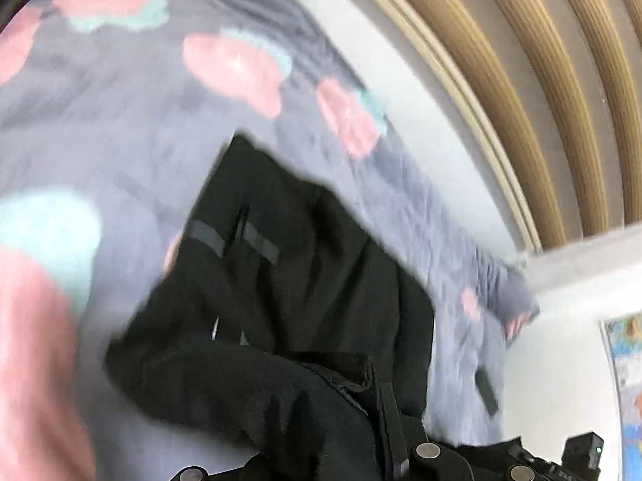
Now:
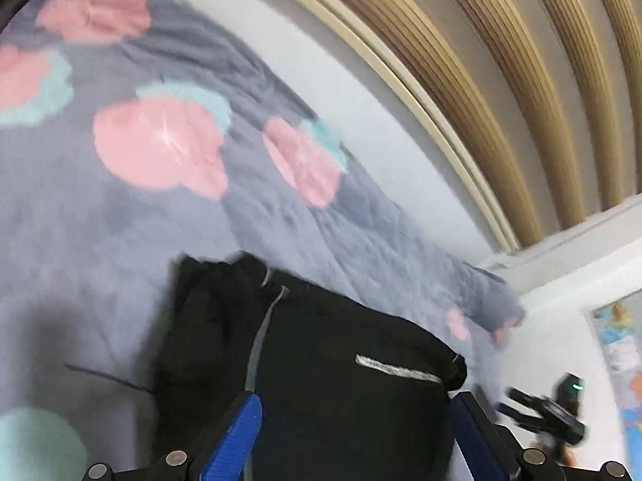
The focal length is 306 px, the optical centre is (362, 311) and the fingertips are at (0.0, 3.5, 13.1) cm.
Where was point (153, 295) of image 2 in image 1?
[204, 159]
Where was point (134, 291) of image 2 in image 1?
[189, 151]
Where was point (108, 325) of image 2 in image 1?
[160, 161]
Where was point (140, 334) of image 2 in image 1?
[186, 177]
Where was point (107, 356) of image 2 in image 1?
[152, 179]
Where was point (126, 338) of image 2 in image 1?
[173, 175]
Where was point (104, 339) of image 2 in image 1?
[154, 168]
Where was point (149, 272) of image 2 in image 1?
[204, 145]
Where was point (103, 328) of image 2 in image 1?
[156, 161]
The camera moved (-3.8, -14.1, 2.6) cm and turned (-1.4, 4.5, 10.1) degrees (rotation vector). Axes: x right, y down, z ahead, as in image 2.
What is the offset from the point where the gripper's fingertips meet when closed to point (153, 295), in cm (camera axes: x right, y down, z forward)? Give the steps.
In image 1: (204, 159)
Lens distortion: too large to triangulate
Depth by eye ≈ 26.1 cm
Right of the camera ≈ -21.4 cm
Down from the camera ≈ -1.6 cm
Offset = (right, down, depth) - fingertips = (-21.4, -1.6, 26.1) - (0.0, 3.5, 13.1) = (-21.4, -5.1, 13.0) cm
Between the fingers? no
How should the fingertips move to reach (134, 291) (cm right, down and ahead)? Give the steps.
In image 1: (189, 151)
Lens distortion: too large to triangulate
Depth by eye ≈ 24.2 cm
Right of the camera ≈ -22.7 cm
Down from the camera ≈ -1.9 cm
Offset = (right, down, depth) - fingertips = (-22.7, -1.9, 24.2) - (0.0, 3.5, 13.1) = (-22.7, -5.4, 11.1) cm
Between the fingers? no
